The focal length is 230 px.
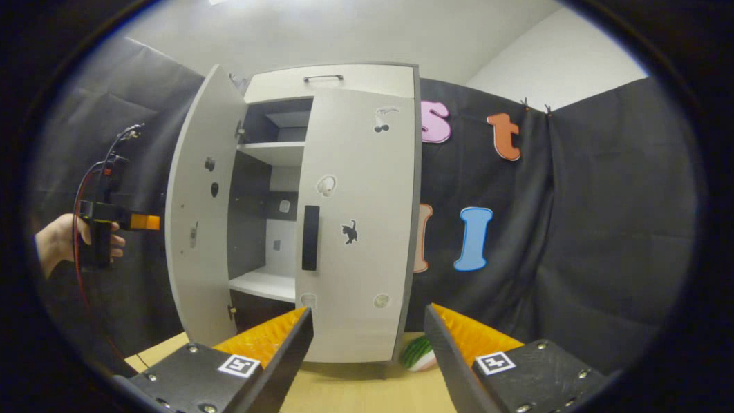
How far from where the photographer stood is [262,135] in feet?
2.122

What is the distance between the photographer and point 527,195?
843mm

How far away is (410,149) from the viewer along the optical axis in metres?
0.492

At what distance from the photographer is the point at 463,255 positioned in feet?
2.828

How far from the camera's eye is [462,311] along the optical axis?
2.839 ft

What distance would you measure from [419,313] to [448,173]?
70.4 centimetres

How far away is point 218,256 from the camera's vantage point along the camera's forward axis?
18.36 inches

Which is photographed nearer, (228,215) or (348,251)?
(348,251)

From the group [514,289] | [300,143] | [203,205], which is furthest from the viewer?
[514,289]

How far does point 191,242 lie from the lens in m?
0.359

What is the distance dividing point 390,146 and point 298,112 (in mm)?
366

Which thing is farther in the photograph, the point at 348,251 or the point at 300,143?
the point at 300,143

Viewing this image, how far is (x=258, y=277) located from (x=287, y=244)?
0.199 meters

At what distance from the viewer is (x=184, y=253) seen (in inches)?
13.21

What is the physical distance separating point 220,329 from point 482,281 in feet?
3.391

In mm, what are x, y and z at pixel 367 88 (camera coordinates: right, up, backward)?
(1, 366, -523)

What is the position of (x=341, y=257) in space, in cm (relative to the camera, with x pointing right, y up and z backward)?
(-5.3, -12.0, -44.7)

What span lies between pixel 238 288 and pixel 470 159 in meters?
1.001

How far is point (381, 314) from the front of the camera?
18.25 inches

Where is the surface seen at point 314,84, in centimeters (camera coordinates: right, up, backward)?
(-14.5, 39.1, -52.5)

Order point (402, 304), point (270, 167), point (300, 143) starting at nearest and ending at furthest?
point (402, 304)
point (300, 143)
point (270, 167)

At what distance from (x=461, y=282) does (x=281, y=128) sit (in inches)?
41.43

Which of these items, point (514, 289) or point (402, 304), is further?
point (514, 289)
